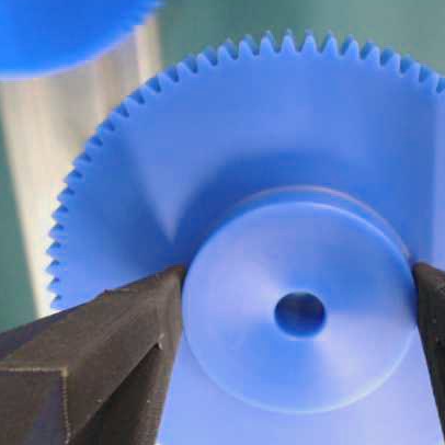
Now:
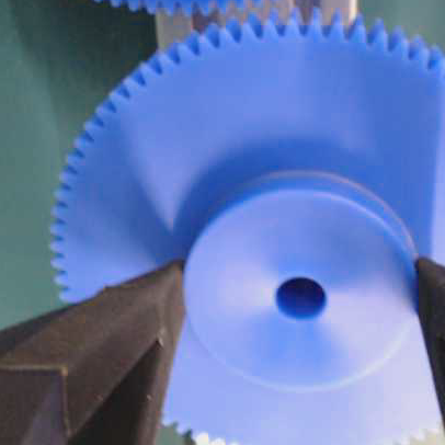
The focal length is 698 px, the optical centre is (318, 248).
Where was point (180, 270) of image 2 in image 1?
moved
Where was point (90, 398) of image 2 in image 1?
on the gripper
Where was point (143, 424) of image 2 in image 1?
on the gripper
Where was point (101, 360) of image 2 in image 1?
on the gripper
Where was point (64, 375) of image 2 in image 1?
on the gripper
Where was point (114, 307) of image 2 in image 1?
on the gripper
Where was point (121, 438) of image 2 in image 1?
on the gripper
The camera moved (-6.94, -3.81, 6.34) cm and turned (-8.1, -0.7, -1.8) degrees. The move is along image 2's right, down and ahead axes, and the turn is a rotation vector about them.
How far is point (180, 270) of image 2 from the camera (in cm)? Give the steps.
Match in image 1: it moved, so can't triangulate
Estimated depth ≈ 16.4 cm
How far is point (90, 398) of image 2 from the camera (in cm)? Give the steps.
Match in image 1: it moves with the camera, so can't triangulate
Estimated depth ≈ 11.0 cm
